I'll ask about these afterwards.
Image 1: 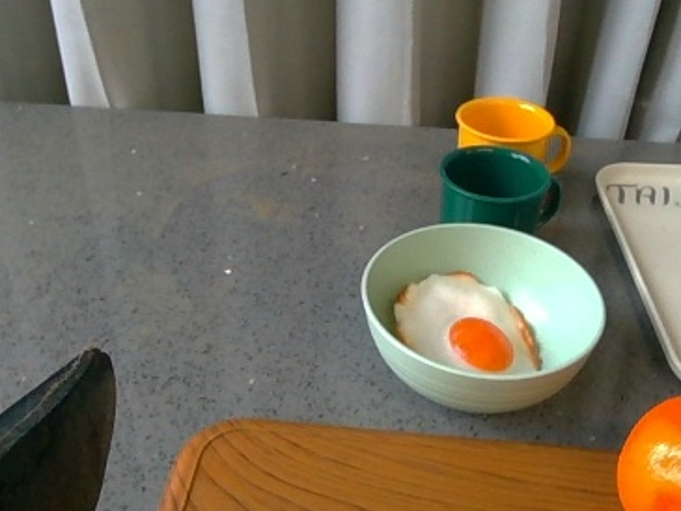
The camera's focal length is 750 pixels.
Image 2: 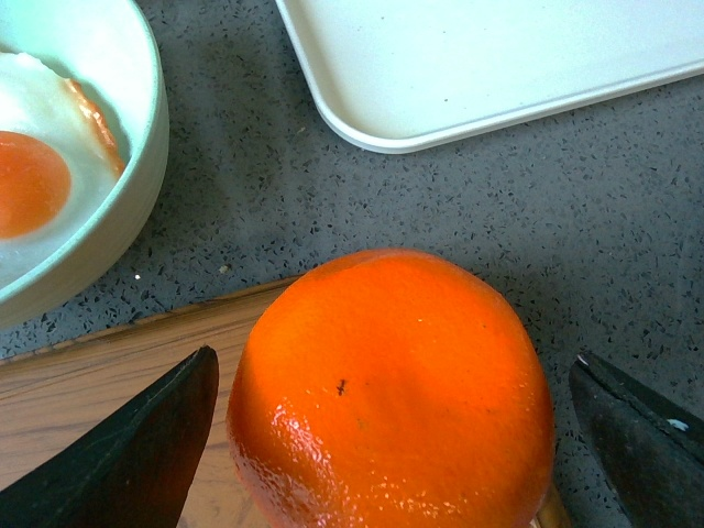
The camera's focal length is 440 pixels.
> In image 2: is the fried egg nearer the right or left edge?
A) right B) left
B) left
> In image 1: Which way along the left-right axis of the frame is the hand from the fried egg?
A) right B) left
B) left
